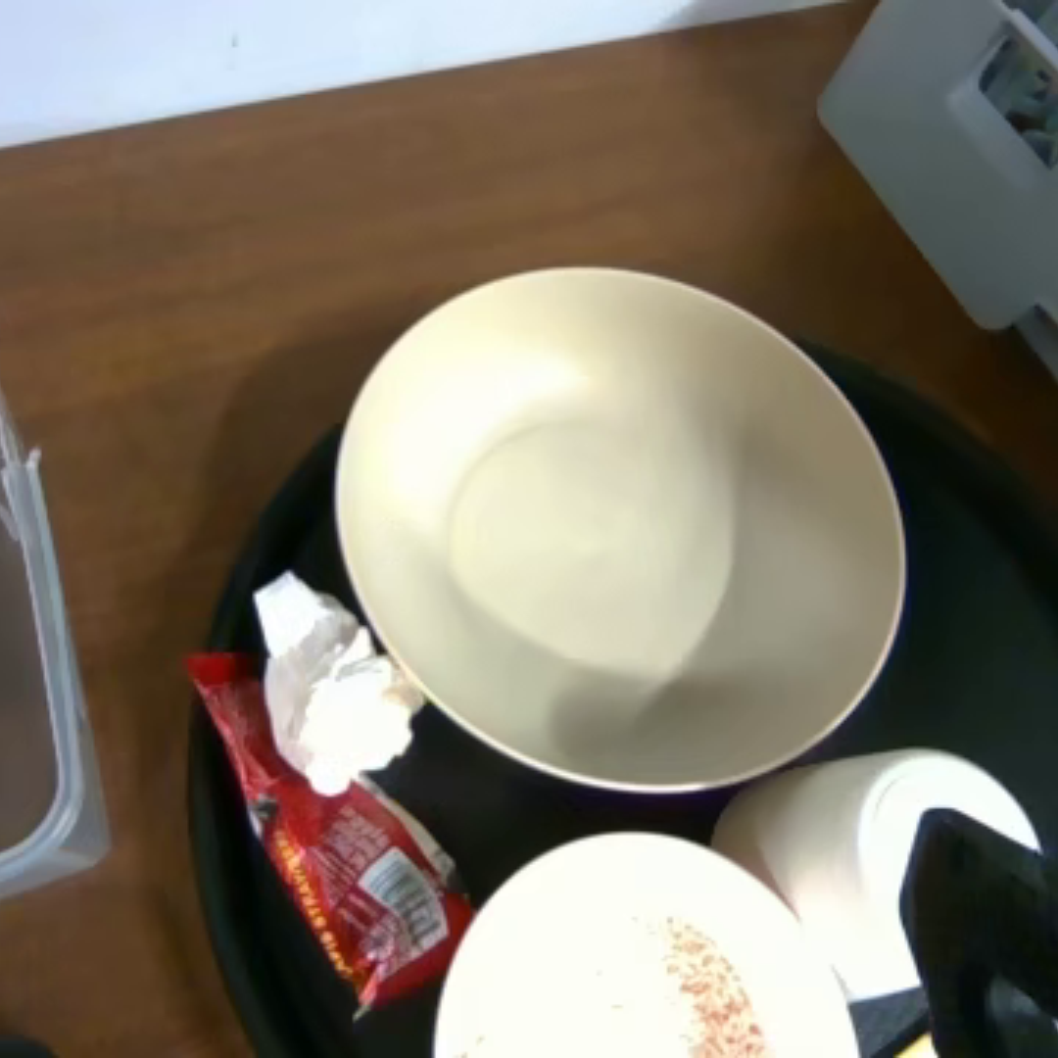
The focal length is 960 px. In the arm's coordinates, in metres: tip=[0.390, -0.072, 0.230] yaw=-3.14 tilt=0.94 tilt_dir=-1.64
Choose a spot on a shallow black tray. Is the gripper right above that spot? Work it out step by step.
Shallow black tray: pixel (1024, 686)
Where the gripper would land: (377, 969)
Offset right in the picture ≈ 0.251 m
Offset up in the picture ≈ 0.106 m
Picture right, in the arm's axes = (cos(yaw), sin(yaw)) = (cos(-3.14), sin(-3.14)) = (-1.000, -0.002)
Picture up, in the arm's axes = (-sin(yaw), cos(yaw)) = (0.002, -1.000)
Move = offset right · picture right + offset up · picture up = 0.251 · (-1.000, -0.002) + 0.106 · (0.002, -1.000) = (-0.251, -0.107) m
Target = tip + move = (0.390, -0.072) + (-0.251, -0.107) = (0.139, -0.179) m
Distance to move = √((-0.251)² + (-0.107)²) = 0.273 m
Lined up (within 0.02 m)? 0.273 ≥ 0.02, so no
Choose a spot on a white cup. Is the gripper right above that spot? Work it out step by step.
White cup: pixel (815, 827)
Where the gripper would land: (377, 969)
Offset right in the picture ≈ 0.125 m
Offset up in the picture ≈ 0.037 m
Picture right, in the arm's axes = (cos(yaw), sin(yaw)) = (cos(-3.14), sin(-3.14)) = (-1.000, -0.002)
Picture up, in the arm's axes = (-sin(yaw), cos(yaw)) = (0.002, -1.000)
Move = offset right · picture right + offset up · picture up = 0.125 · (-1.000, -0.002) + 0.037 · (0.002, -1.000) = (-0.125, -0.037) m
Target = tip + move = (0.390, -0.072) + (-0.125, -0.037) = (0.265, -0.109) m
Distance to move = √((-0.125)² + (-0.037)²) = 0.130 m
Lined up (within 0.02 m)? 0.130 ≥ 0.02, so no
